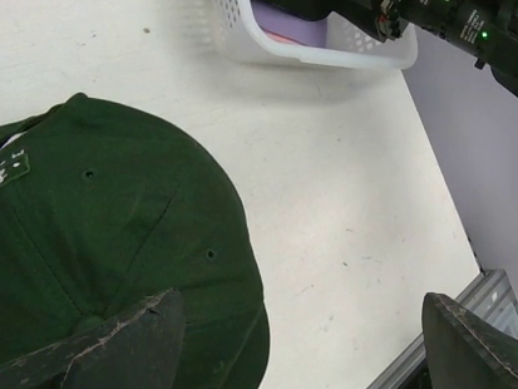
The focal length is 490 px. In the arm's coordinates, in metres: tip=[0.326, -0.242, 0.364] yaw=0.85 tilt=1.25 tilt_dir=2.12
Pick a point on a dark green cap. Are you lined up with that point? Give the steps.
Dark green cap: at (95, 208)
Going straight down, the gripper lands at: (40, 345)
Error right in the picture ≈ -0.034 m, ignoring height (the point only appears right of the landing spot because of the viewpoint)
Error up in the picture ≈ 0.050 m
Picture right, in the arm's axes = (cos(yaw), sin(yaw)) = (cos(0.85), sin(0.85)) = (0.660, 0.751)
Picture up, in the arm's axes = (-sin(yaw), cos(yaw)) = (-0.751, 0.660)
Move = error right × picture right + error up × picture up = -0.034 × (0.660, 0.751) + 0.050 × (-0.751, 0.660) = (-0.060, 0.007) m
New position = tip + move = (0.326, -0.242) + (-0.060, 0.007) = (0.266, -0.235) m
Length of the move = √((-0.060)² + 0.007²) = 0.060 m
Lined up (within 0.02 m)? 0.060 ≥ 0.02, so no
